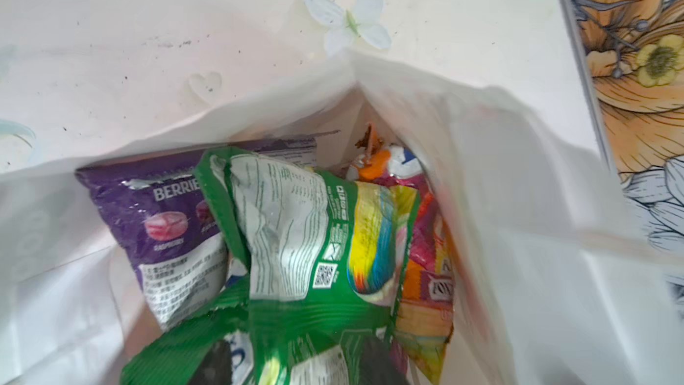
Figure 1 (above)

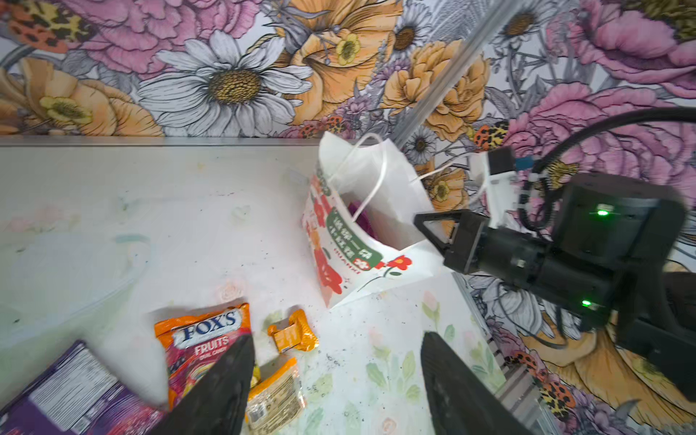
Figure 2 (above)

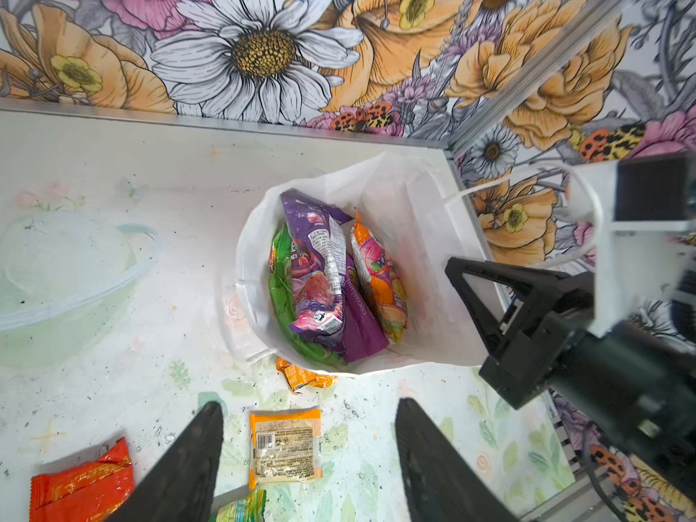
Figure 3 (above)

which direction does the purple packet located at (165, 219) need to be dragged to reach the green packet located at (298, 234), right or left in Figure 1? Right.
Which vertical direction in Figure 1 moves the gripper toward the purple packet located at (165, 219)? Up.
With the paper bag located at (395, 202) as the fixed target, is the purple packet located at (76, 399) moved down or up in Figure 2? Up.
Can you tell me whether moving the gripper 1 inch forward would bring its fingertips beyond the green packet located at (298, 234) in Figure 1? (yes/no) No.
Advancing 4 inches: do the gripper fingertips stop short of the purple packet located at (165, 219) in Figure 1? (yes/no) No.
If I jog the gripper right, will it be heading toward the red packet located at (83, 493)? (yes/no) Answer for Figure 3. No.
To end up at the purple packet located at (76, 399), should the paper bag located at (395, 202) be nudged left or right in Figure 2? Left.
